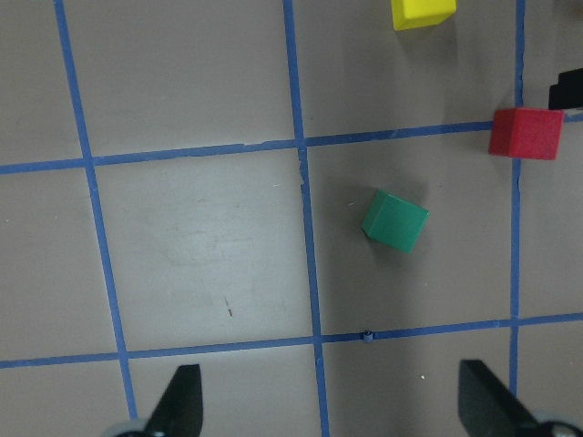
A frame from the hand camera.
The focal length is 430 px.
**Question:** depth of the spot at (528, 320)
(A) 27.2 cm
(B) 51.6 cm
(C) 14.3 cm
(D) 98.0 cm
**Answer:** (B)

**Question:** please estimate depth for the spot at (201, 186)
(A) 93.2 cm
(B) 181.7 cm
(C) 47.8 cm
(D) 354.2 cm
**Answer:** (C)

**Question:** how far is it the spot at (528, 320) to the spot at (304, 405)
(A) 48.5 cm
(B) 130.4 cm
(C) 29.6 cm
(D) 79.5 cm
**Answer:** (C)

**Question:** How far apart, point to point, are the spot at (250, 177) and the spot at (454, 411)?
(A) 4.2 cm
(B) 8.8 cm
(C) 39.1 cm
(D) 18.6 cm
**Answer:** (C)

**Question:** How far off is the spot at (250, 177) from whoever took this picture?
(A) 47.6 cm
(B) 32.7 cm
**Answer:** (A)

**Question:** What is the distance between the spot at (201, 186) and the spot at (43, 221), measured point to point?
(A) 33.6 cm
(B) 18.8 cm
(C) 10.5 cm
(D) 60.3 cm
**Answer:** (B)

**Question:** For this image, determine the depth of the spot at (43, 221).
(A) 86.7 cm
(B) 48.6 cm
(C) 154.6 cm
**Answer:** (B)

